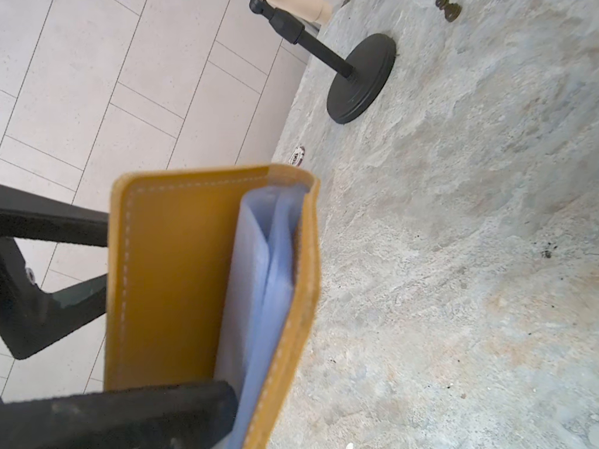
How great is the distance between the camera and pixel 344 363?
40.8 centimetres

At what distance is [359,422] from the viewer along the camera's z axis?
0.362 meters

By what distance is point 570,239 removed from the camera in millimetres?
293

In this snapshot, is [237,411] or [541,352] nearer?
[237,411]

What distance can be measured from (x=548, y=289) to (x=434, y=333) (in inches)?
3.40

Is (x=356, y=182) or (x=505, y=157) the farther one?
(x=356, y=182)

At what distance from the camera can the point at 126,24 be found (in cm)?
67.2

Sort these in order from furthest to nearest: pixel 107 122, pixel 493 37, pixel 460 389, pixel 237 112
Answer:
pixel 237 112 > pixel 107 122 > pixel 493 37 > pixel 460 389

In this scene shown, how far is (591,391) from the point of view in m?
0.248

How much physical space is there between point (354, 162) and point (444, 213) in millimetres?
174

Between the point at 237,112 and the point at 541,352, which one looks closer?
the point at 541,352

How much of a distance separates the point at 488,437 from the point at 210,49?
70.3 centimetres

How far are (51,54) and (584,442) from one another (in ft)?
2.561

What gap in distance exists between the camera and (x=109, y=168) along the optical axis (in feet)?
2.216

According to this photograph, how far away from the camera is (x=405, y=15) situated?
572mm

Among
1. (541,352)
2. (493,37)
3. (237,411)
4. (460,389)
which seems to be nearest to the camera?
(237,411)

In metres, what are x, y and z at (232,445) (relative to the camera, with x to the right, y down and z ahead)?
(-0.016, 0.050, 0.089)

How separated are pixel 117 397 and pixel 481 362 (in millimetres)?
290

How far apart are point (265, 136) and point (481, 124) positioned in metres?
0.485

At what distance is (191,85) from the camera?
28.89 inches

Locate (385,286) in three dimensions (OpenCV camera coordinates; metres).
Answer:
(0.081, 0.060, 0.406)

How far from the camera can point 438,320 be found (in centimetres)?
34.4

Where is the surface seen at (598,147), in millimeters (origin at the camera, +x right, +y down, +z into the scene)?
(195, -45, 305)
